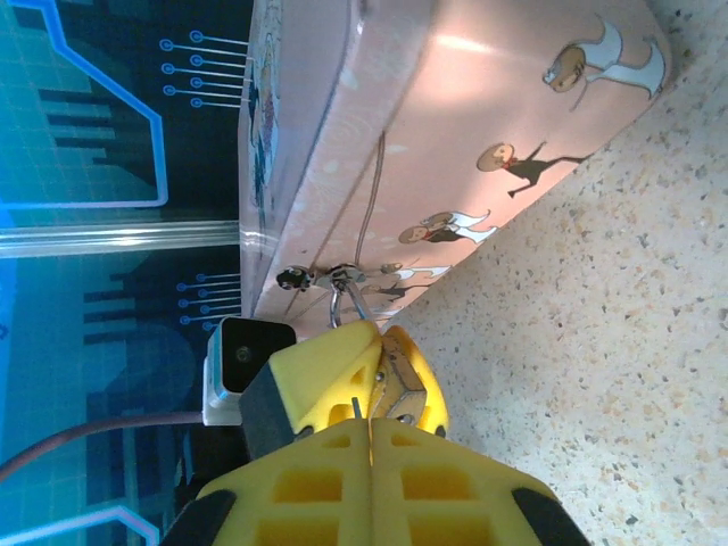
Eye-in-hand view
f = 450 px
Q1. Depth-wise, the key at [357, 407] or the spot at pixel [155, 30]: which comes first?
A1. the key at [357, 407]

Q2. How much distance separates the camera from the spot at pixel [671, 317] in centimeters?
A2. around 13.7 cm

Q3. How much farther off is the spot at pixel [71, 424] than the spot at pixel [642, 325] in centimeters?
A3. around 56.6 cm

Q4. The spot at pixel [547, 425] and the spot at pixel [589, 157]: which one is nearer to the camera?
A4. the spot at pixel [589, 157]

